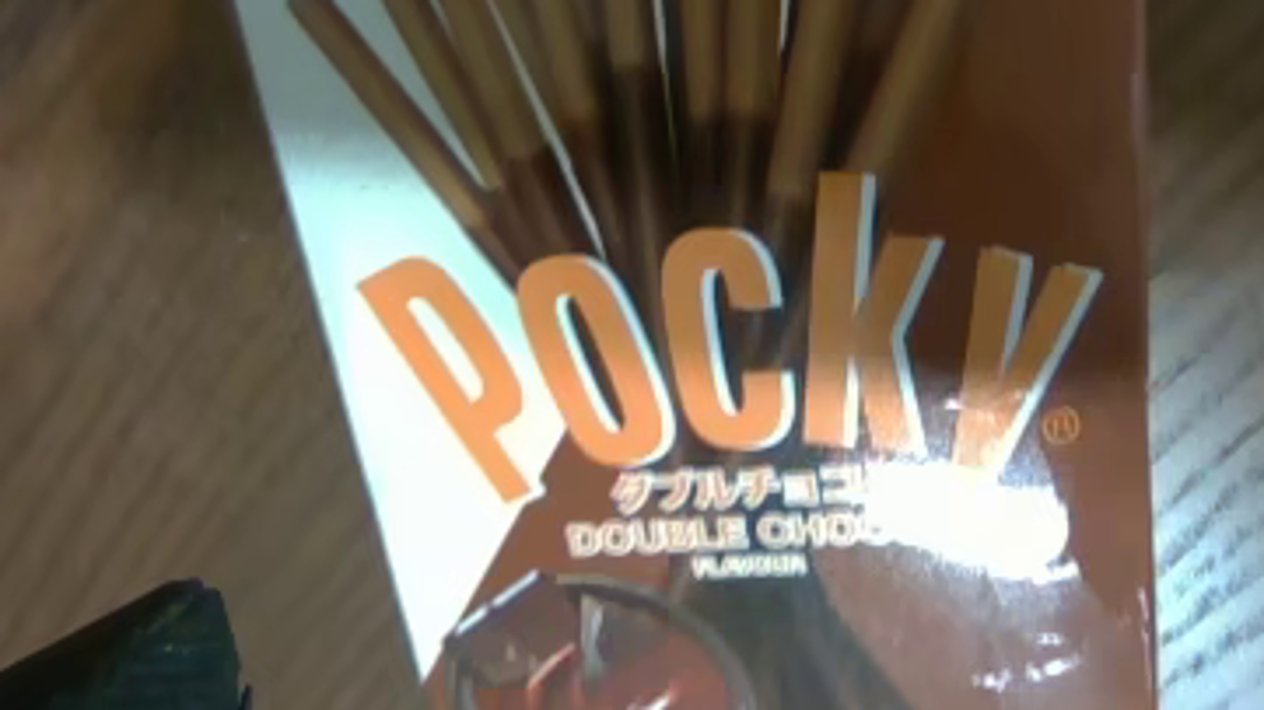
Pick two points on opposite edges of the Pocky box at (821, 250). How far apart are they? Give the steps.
True size ≈ 7.4 cm
Opposite edges: (304, 258), (1141, 246)
Size in pixels = sqrt((1141 - 304)^2 + (258 - 246)^2) = 837 px
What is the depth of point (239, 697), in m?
0.099
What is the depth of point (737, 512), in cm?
10.7
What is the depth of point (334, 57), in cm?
9.7
